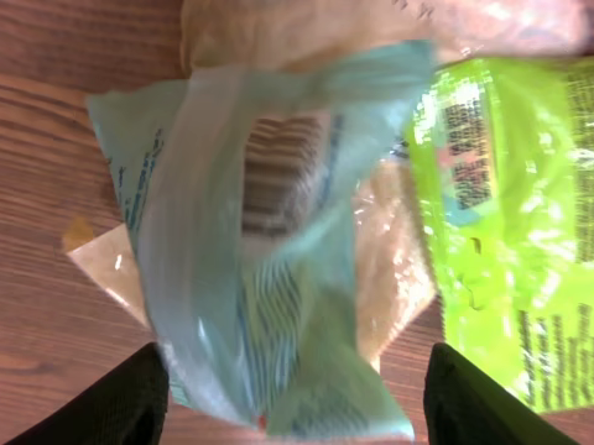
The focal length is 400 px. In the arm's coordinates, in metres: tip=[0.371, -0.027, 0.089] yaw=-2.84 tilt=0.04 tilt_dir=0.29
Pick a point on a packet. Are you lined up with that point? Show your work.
Packet: pixel (547, 137)
Going straight down, the gripper lands at: (299, 210)
Gap right in the image ≈ 0.067 m
Gap up in the image ≈ 0.047 m
Image right, in the arm's axes = (cos(yaw), sin(yaw)) = (cos(-2.84), sin(-2.84)) = (-0.955, -0.297)
Image up, in the arm's axes = (-sin(yaw), cos(yaw)) = (0.297, -0.955)
Move = gap right · image right + gap up · image up = 0.067 · (-0.955, -0.297) + 0.047 · (0.297, -0.955) = (-0.050, -0.065) m
Goal = tip + move = (0.371, -0.027) + (-0.050, -0.065) = (0.321, -0.092) m
Length of the move = √((-0.050)² + (-0.065)²) = 0.082 m
Lined up (within 0.02 m)? 0.082 ≥ 0.02, so no
